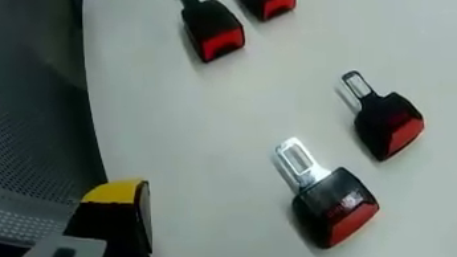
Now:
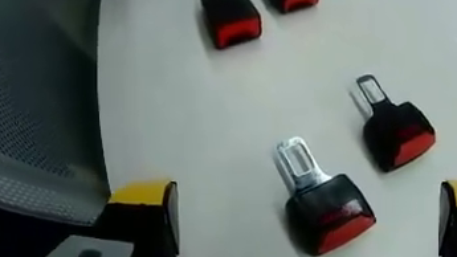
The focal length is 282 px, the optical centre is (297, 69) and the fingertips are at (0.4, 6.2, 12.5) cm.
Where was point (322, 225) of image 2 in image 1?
[329, 219]
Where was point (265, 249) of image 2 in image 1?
[274, 247]
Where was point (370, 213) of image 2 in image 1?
[373, 201]
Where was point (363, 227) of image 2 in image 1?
[368, 215]
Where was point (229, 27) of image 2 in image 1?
[213, 39]
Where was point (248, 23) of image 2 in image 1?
[231, 33]
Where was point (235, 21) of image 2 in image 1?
[218, 34]
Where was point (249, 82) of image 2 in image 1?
[239, 91]
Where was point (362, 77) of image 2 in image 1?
[347, 74]
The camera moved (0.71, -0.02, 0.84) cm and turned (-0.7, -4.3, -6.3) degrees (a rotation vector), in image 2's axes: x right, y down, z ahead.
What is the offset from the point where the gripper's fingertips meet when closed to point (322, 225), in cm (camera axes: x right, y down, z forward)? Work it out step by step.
Same point in image 1: (329, 219)
Lens distortion: too large to triangulate
Estimated depth ≈ 15.9 cm
Right of the camera ≈ 1.6 cm
Down from the camera ≈ 10.0 cm
Offset = (right, down, depth) - fingertips = (1.6, 10.0, 15.9) - (0.4, 6.2, 12.5) = (1.2, 3.8, 3.4) cm
Between the fingers? no
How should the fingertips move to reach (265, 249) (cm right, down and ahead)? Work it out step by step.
Same point in image 1: (274, 247)
Lens distortion: too large to triangulate
Estimated depth ≈ 16.7 cm
Right of the camera ≈ -2.3 cm
Down from the camera ≈ 12.6 cm
Offset = (right, down, depth) - fingertips = (-2.3, 12.6, 16.7) - (0.4, 6.2, 12.5) = (-2.7, 6.4, 4.2) cm
Between the fingers? no
